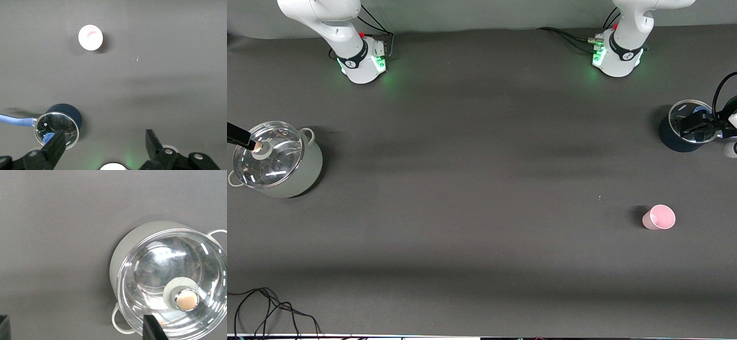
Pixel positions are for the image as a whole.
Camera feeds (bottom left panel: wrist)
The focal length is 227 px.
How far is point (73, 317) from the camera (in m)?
0.619
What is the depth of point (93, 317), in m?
0.619
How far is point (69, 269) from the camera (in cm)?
59.1
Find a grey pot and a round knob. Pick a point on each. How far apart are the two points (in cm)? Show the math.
Grey pot: pixel (170, 286), depth ≈ 42.6 cm
Round knob: pixel (185, 300), depth ≈ 40.2 cm
Difference in the image plane ≈ 2.7 cm
Depth difference = 42.6 - 40.2 = 2.4 cm
Straight-line distance = √(difference in the image plane² + depth difference²) = √(2.7² + 2.4²) = 3.6 cm
